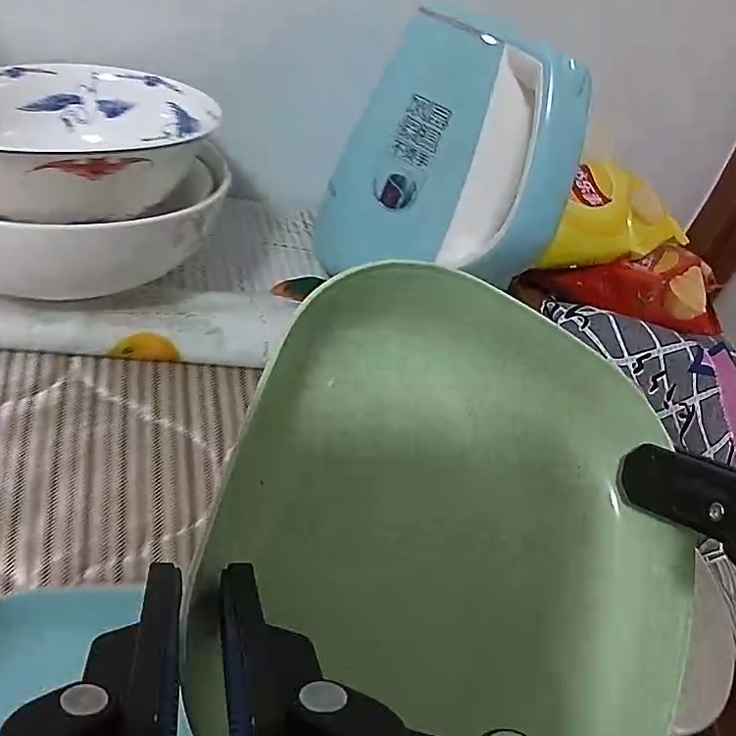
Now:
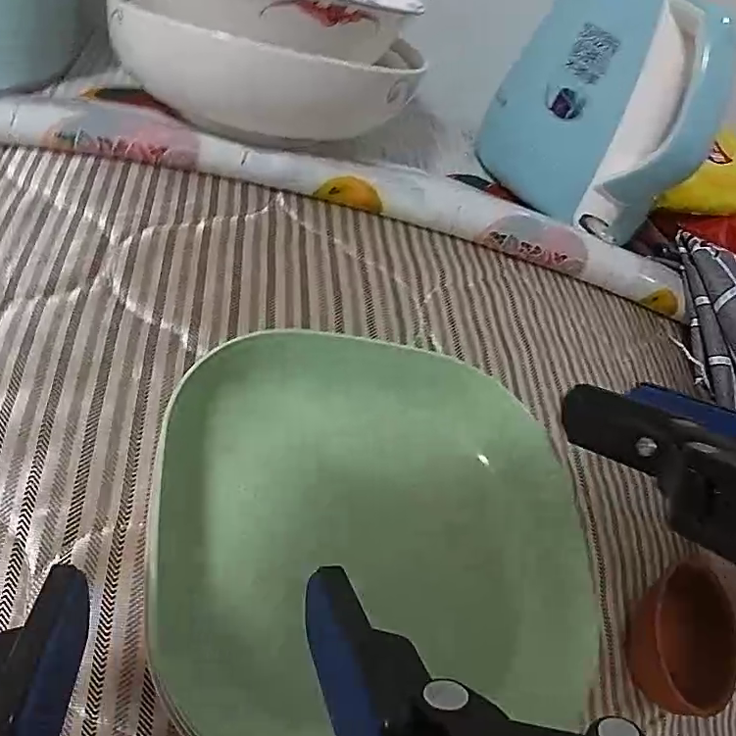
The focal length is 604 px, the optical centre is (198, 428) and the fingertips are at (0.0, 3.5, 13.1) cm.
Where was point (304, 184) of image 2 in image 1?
[96, 348]
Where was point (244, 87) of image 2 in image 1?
[15, 266]
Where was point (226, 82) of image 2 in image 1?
out of view
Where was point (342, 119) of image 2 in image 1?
[128, 273]
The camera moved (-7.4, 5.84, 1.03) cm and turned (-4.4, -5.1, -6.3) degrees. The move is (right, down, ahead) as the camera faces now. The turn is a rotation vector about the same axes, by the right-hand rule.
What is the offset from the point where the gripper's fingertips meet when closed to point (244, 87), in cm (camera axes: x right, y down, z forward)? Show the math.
Match in image 1: (15, 266)
Lens distortion: too large to triangulate
Depth ≈ 25.6 cm
Right of the camera ≈ 2.2 cm
Down from the camera ≈ -16.4 cm
From the fingertips = (right, down, depth) - fingertips = (2.2, -16.4, 25.6) - (0.0, 3.5, 13.1) = (2.2, -19.9, 12.5) cm
Would closing now pinch that exact spot? no
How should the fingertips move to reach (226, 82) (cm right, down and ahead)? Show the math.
Match in image 1: out of view, so can't triangulate
Depth ≈ 25.6 cm
Right of the camera ≈ 1.4 cm
Down from the camera ≈ -16.6 cm
From the fingertips = (right, down, depth) - fingertips = (1.4, -16.6, 25.6) - (0.0, 3.5, 13.1) = (1.4, -20.1, 12.5) cm
Would closing now pinch that exact spot? no
